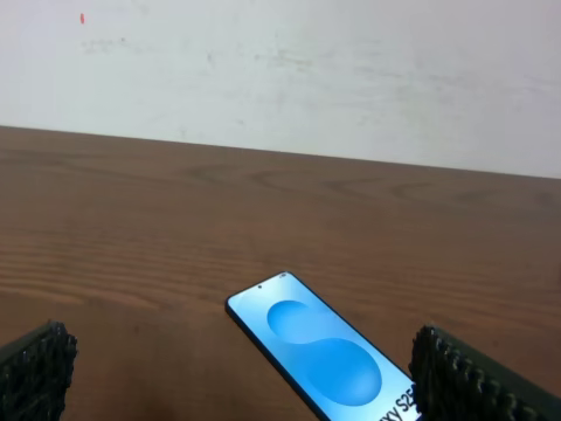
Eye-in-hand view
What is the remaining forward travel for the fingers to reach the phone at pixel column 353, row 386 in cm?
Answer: about 11.2 cm
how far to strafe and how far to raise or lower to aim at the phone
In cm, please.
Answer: right 7.5 cm / down 15.3 cm
